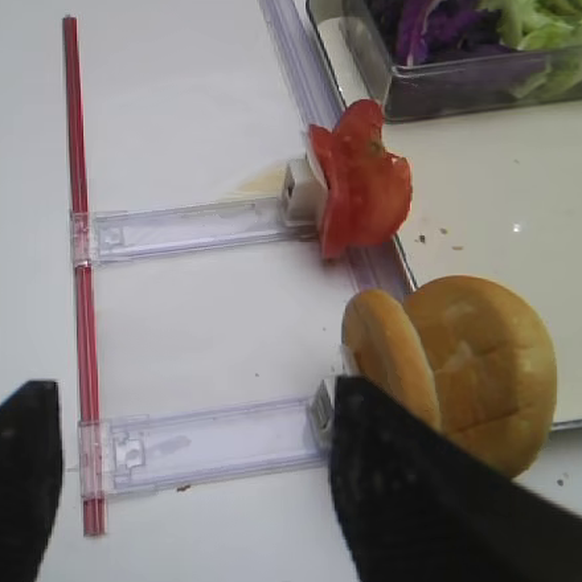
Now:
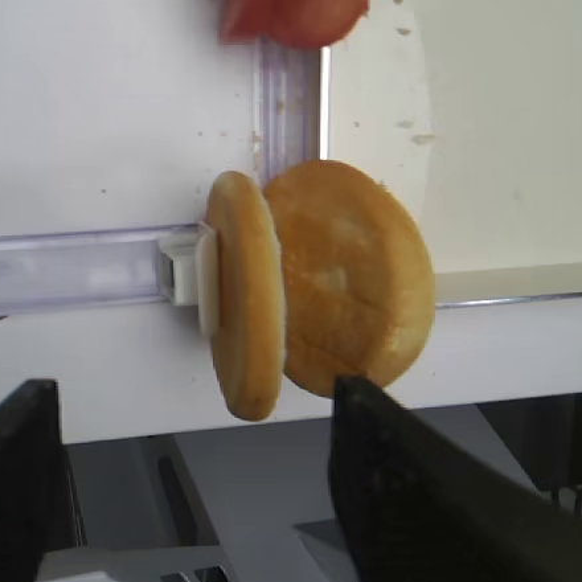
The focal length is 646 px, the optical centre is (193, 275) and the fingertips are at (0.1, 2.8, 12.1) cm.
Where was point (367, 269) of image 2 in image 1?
[481, 324]
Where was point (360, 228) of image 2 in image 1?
[463, 301]
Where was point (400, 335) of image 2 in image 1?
[528, 356]
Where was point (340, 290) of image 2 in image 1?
[468, 358]
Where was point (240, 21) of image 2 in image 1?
[332, 229]
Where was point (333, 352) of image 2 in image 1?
[487, 416]
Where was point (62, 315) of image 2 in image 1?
[235, 481]
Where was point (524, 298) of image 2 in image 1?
out of view
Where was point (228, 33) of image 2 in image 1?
[326, 243]
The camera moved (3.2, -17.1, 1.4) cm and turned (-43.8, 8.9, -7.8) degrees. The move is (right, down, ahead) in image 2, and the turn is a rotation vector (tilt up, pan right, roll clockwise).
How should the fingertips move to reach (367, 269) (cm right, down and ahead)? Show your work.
Match in image 1: (481, 324)
Lens distortion: small
Corrected for the turn = (481, 324) rotated by (43.8, -8.9, 7.8) degrees = (447, -193)
Parallax in y = -193 − 269 = -462 px
Pixels from centre = -193 − 275 = -468 px
Depth = (focal length × move down − pixels from centre × move ahead) / parallax = (646 × (-17.1) − (-468) × 1.4) / (-462) = (-11046.6 − (-655.2)) / (-462) = -10391.4 / (-462) = 22.5 cm
Right of the camera = (x − centre x) × depth / focal length = (367 − 193) × 22.5 / 646 = 6.1 cm
Down from the camera = (y − centre y) × depth / focal length = (269 − 275) × 22.5 / 646 = -0.2 cm
Offset = (right, down, depth) − fingertips = (6.1, -0.2, 22.5) − (0.1, 2.8, 12.1) = (6.0, -3.0, 10.4) cm
Would the fingertips close on that exact spot? no
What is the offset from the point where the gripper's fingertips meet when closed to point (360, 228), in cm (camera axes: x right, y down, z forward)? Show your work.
Match in image 1: (463, 301)
Lens distortion: small
Corrected for the turn = (463, 301) rotated by (43.8, -8.9, 7.8) degrees = (440, -231)
Parallax in y = -231 − 228 = -459 px
Pixels from centre = -231 − 275 = -506 px
Depth = (focal length × move down − pixels from centre × move ahead) / parallax = (646 × (-17.1) − (-506) × 1.4) / (-459) = (-11046.6 − (-708.4)) / (-459) = -10338.2 / (-459) = 22.5 cm
Right of the camera = (x − centre x) × depth / focal length = (360 − 193) × 22.5 / 646 = 5.8 cm
Down from the camera = (y − centre y) × depth / focal length = (228 − 275) × 22.5 / 646 = -1.6 cm
Offset = (right, down, depth) − fingertips = (5.8, -1.6, 22.5) − (0.1, 2.8, 12.1) = (5.7, -4.4, 10.4) cm
Would the fingertips close on that exact spot? no
